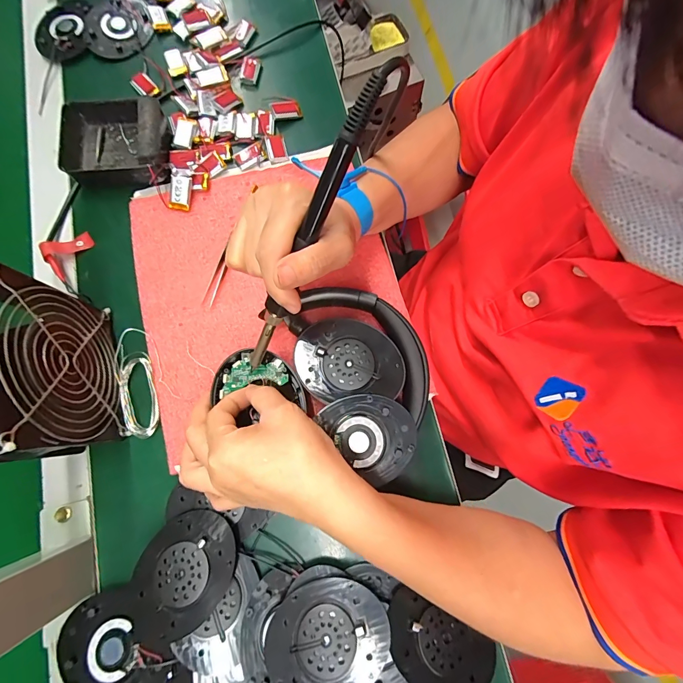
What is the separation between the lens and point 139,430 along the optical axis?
0.300 m

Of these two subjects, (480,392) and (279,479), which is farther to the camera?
(480,392)

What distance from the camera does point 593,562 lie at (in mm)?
216

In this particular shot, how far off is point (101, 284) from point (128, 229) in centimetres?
6.3

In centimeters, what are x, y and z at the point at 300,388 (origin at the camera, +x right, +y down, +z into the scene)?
(-3.3, 3.8, 28.8)

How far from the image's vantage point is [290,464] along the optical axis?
0.211 metres

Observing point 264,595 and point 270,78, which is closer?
point 264,595

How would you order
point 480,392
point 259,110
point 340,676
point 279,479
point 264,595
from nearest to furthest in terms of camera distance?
point 279,479 < point 340,676 < point 264,595 < point 480,392 < point 259,110

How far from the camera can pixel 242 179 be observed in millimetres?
356

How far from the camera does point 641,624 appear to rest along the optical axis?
19.8cm

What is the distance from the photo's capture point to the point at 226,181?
355 millimetres

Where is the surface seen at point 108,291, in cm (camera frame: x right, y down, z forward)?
(-22.4, -4.8, 33.9)

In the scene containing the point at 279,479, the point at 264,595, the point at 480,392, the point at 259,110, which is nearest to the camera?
the point at 279,479

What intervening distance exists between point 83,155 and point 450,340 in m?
0.422

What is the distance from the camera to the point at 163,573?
26.3 cm

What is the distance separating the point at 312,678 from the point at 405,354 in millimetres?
234

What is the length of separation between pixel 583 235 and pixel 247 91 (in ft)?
1.247

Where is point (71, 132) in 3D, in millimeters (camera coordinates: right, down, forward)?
(-269, -209, 351)

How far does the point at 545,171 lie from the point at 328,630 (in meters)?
0.350

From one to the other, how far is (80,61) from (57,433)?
0.434 meters

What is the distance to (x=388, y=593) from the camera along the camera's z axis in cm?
26.9

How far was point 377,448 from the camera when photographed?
0.268 m

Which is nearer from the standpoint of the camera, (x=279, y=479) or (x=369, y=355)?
(x=279, y=479)
